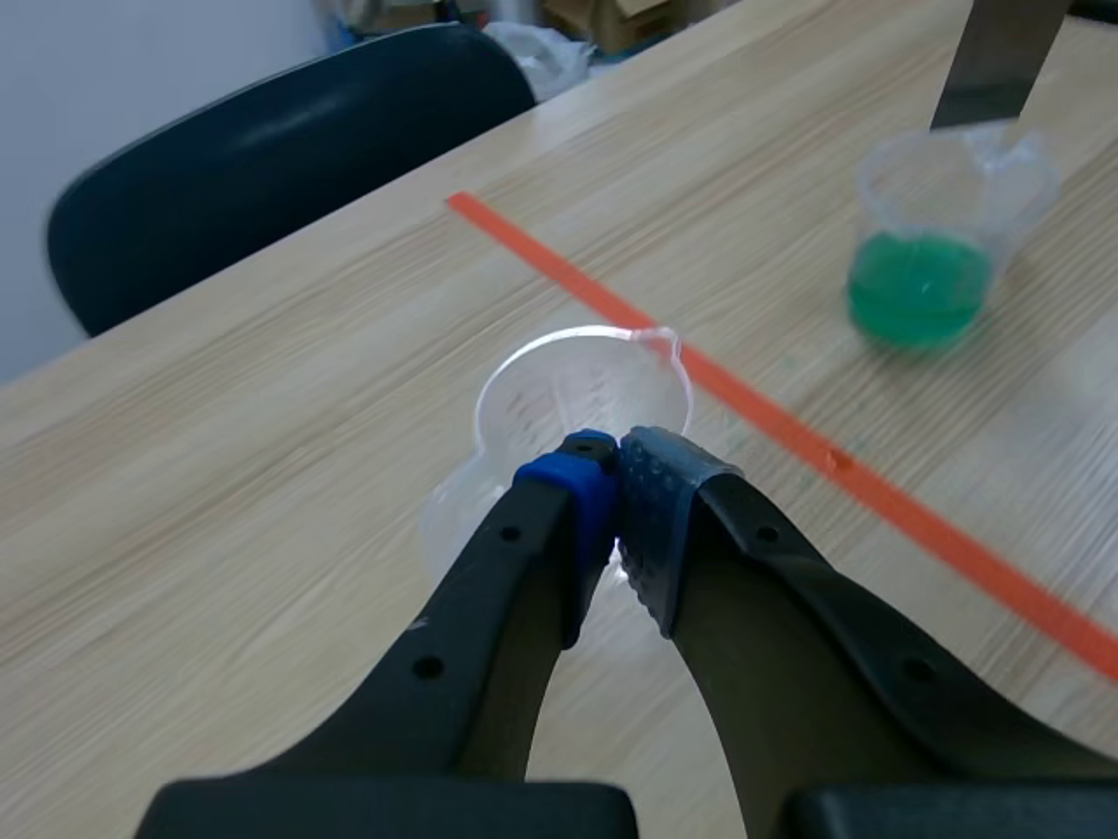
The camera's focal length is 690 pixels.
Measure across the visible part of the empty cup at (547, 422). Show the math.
True span: about 12.6 cm
Edge pixels: (429, 496), (678, 343)
Apparent span = sqrt((678 - 429)^2 + (496 - 343)^2) = 292 px
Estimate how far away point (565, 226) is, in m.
0.52
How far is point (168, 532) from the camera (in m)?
0.39
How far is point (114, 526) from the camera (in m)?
0.39
